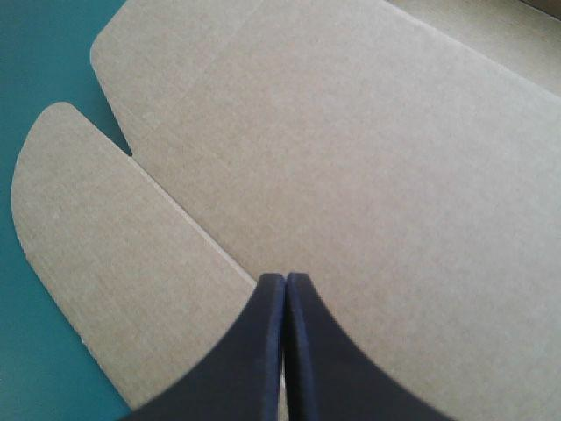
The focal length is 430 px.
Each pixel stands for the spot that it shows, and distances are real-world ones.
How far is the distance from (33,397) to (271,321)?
0.23 m

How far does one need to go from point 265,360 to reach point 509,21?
0.40 metres

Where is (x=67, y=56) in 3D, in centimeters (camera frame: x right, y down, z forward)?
(-18.6, -11.8, 38.5)

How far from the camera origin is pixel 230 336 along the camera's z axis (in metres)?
0.09

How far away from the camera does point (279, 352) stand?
8.6 cm

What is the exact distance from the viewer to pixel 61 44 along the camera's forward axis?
39.3cm

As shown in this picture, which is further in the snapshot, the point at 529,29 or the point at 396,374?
the point at 529,29

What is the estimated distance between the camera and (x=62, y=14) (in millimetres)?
411

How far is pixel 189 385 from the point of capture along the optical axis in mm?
68

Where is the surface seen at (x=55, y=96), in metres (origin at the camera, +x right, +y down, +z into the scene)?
(-0.186, -0.078, 0.363)

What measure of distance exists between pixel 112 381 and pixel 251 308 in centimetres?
20.3

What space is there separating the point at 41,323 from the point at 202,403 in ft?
0.85

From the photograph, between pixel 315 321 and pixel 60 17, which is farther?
pixel 60 17

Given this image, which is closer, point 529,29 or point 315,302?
point 315,302

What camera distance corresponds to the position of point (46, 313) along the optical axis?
278 mm

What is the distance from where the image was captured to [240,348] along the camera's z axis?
8.1 cm

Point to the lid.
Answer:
(368, 175)

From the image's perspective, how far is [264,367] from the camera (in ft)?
0.24
